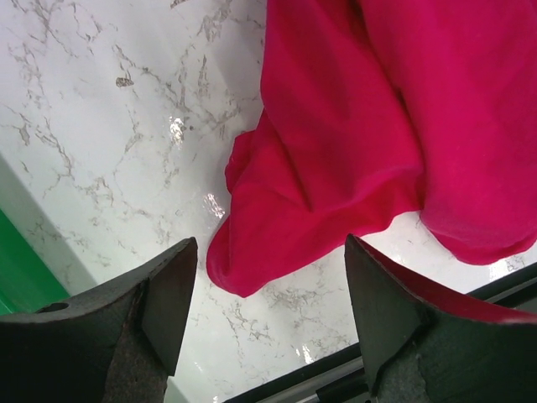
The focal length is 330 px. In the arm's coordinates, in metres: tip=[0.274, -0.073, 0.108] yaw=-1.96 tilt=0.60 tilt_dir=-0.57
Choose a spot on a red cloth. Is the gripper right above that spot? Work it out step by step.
Red cloth: at (401, 104)
Spot straight below the gripper: (257, 199)
Gap right in the picture ≈ 0.069 m
Gap up in the picture ≈ 0.060 m
Picture right, in the arm's axes = (cos(yaw), sin(yaw)) = (cos(-1.96), sin(-1.96)) = (-0.379, -0.925)
Picture up, in the arm's axes = (-sin(yaw), cos(yaw)) = (0.925, -0.379)
Move = gap right × picture right + gap up × picture up = 0.069 × (-0.379, -0.925) + 0.060 × (0.925, -0.379) = (0.029, -0.087) m
Goal = tip + move = (0.274, -0.073) + (0.029, -0.087) = (0.303, -0.160) m
Distance to move = √(0.029² + (-0.087)²) = 0.092 m
Lined up (within 0.02 m)? 0.092 ≥ 0.02, so no
